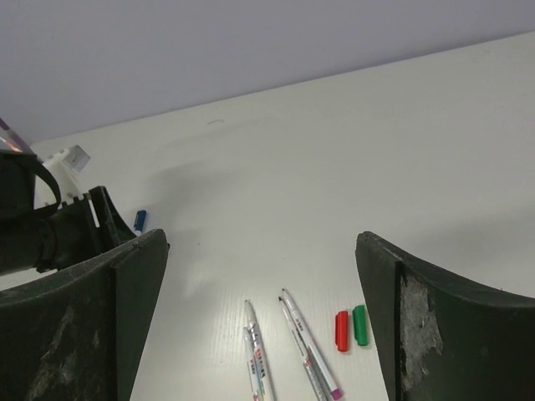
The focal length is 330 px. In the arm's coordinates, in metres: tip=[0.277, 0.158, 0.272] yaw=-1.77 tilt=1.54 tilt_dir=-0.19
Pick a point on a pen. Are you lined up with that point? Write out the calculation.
Pen: pixel (296, 313)
Where the gripper would land if lowered straight down: (342, 357)
Gap right in the picture: about -0.047 m
Gap up in the picture: about 0.049 m
Picture right, in the arm's axes = (cos(yaw), sin(yaw)) = (cos(-1.77), sin(-1.77)) = (-0.198, -0.980)
Picture up, in the arm's axes = (-sin(yaw), cos(yaw)) = (0.980, -0.198)
Move = gap right * picture right + gap up * picture up = -0.047 * (-0.198, -0.980) + 0.049 * (0.980, -0.198) = (0.057, 0.036) m
New position = tip + move = (0.277, 0.158) + (0.057, 0.036) = (0.334, 0.194) m
Distance to move = sqrt(0.057^2 + 0.036^2) = 0.067 m
Lined up (within 0.02 m)? 0.067 >= 0.02, so no
